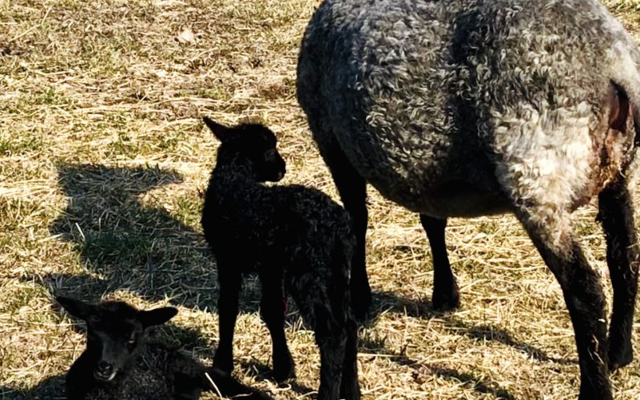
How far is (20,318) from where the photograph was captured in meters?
5.93

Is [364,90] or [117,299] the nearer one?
[364,90]

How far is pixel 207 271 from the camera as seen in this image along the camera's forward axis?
257 inches

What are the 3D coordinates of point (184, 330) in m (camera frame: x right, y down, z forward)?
(-0.74, 0.72, 5.86)

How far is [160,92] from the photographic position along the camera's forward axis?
9.09 meters

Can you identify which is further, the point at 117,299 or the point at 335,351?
the point at 117,299

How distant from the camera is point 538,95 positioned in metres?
4.61

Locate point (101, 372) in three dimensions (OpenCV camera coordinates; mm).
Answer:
(-936, 741, 4596)

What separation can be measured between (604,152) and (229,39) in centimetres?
601

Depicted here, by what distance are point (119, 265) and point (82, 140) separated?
201 cm

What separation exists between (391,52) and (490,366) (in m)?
1.75

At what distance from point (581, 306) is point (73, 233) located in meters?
3.49

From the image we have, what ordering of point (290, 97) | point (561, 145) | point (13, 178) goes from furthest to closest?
1. point (290, 97)
2. point (13, 178)
3. point (561, 145)

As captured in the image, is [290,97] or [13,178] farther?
[290,97]

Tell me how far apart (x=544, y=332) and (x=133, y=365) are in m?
2.34

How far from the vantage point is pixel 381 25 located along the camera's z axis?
5175mm

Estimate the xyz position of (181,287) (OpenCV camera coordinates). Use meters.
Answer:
(-0.82, 0.52, 6.34)

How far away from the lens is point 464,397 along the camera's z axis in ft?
17.4

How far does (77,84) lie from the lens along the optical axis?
9.21 m

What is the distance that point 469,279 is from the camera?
647 cm

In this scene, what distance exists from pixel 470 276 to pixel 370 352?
1.07m

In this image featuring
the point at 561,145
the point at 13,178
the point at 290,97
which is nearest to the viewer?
the point at 561,145

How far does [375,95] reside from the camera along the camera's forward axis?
505cm
